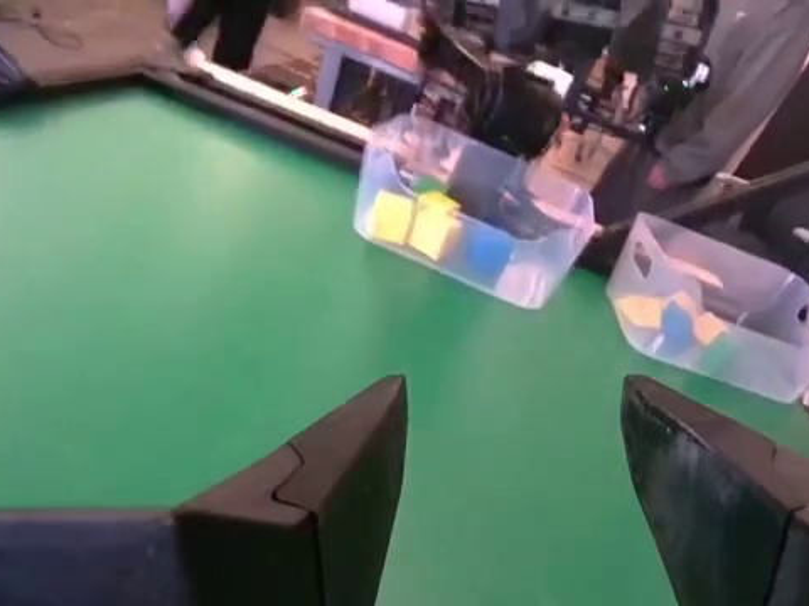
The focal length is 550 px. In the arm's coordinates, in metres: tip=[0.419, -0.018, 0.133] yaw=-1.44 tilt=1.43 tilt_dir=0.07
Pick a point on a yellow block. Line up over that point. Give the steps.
Yellow block: at (393, 207)
Where the gripper would land: below the picture
Gap right in the picture ≈ -0.042 m
Gap up in the picture ≈ 0.331 m
Picture right, in the arm's axes = (cos(yaw), sin(yaw)) = (cos(-1.44), sin(-1.44)) = (0.130, -0.991)
Picture up, in the arm's axes = (-sin(yaw), cos(yaw)) = (0.991, 0.130)
Move = gap right × picture right + gap up × picture up = -0.042 × (0.130, -0.991) + 0.331 × (0.991, 0.130) = (0.323, 0.085) m
Goal = tip + move = (0.419, -0.018) + (0.323, 0.085) = (0.742, 0.067) m
Length of the move = √(0.323² + 0.085²) = 0.334 m
Lined up to begin with (within 0.02 m)? 0.334 ≥ 0.02, so no
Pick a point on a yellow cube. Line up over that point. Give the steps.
Yellow cube: at (435, 233)
Where the gripper would land: below the picture
Gap right in the picture ≈ -0.005 m
Gap up in the picture ≈ 0.325 m
Picture right, in the arm's axes = (cos(yaw), sin(yaw)) = (cos(-1.44), sin(-1.44)) = (0.130, -0.991)
Picture up, in the arm's axes = (-sin(yaw), cos(yaw)) = (0.991, 0.130)
Move = gap right × picture right + gap up × picture up = -0.005 × (0.130, -0.991) + 0.325 × (0.991, 0.130) = (0.321, 0.047) m
Goal = tip + move = (0.419, -0.018) + (0.321, 0.047) = (0.740, 0.029) m
Length of the move = √(0.321² + 0.047²) = 0.324 m
Lined up to begin with (within 0.02 m)? 0.324 ≥ 0.02, so no
